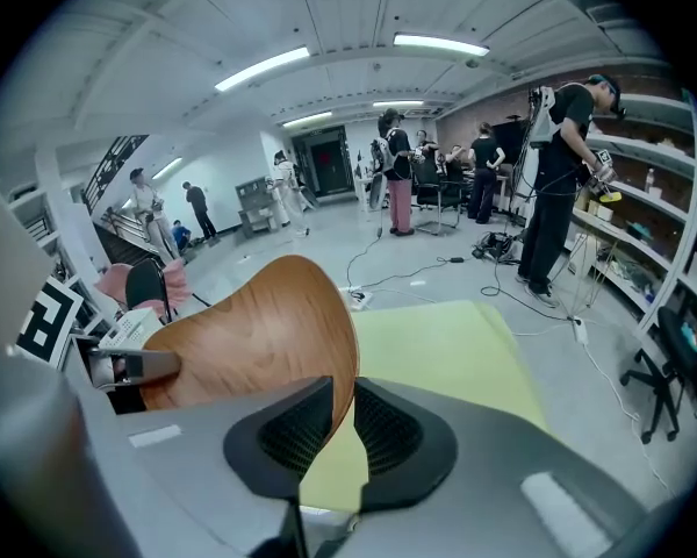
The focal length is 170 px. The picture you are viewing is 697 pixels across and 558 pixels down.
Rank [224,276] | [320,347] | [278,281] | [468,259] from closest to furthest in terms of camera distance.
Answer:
1. [320,347]
2. [278,281]
3. [468,259]
4. [224,276]

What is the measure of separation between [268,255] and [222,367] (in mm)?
2616

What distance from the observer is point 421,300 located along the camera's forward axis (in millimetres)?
1183

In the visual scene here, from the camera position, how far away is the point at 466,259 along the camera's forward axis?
1538 millimetres

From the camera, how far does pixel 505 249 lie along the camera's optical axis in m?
1.44

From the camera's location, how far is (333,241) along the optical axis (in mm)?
2517

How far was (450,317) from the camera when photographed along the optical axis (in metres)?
0.47

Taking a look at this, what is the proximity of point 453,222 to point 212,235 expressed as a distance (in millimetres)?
5271

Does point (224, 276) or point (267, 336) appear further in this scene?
point (224, 276)

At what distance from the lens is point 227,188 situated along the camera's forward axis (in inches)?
138.97

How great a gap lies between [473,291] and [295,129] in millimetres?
5980

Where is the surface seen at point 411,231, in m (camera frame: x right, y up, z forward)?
(0.858, 0.643, 2.284)

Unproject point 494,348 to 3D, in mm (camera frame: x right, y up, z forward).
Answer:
(374, -172, 355)

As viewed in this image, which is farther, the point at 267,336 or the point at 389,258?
the point at 389,258

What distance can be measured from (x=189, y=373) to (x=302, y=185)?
3.05m

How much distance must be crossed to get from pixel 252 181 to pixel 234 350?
14.980ft

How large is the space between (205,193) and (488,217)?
241.72 inches

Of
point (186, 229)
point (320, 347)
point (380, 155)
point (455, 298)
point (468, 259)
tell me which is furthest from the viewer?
point (186, 229)

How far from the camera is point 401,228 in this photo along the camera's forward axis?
2.26m

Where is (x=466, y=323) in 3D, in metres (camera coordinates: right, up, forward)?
(0.339, -0.125, 0.441)

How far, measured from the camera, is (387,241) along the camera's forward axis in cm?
218.6

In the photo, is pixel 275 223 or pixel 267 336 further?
pixel 275 223

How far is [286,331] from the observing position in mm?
225
